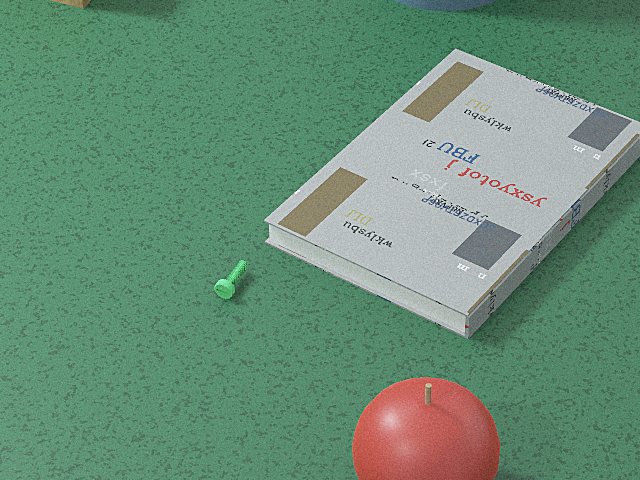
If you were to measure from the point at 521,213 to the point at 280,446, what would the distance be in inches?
7.12

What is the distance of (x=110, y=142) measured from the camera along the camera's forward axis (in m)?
1.04

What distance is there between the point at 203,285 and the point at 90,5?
0.810 feet

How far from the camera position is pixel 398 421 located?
2.665ft

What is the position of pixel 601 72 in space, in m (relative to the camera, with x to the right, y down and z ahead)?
(0.152, -0.091, 1.079)

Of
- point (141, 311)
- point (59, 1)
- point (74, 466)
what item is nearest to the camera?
point (74, 466)

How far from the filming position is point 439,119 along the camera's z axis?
1026 millimetres

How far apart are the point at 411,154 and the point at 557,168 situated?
7.3cm

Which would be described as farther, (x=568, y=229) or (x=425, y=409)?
(x=568, y=229)

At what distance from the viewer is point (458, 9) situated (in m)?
1.12

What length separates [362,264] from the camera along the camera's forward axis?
0.94 metres

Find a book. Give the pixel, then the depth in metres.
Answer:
(457, 190), 0.983 metres

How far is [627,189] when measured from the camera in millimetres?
1005

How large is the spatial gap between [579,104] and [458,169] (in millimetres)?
84

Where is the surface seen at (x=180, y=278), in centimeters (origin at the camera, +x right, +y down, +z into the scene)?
(-6.7, 1.9, 95.9)

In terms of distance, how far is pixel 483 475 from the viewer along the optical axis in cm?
81.6

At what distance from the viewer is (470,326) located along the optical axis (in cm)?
92.2

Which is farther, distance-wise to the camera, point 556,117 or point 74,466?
point 556,117
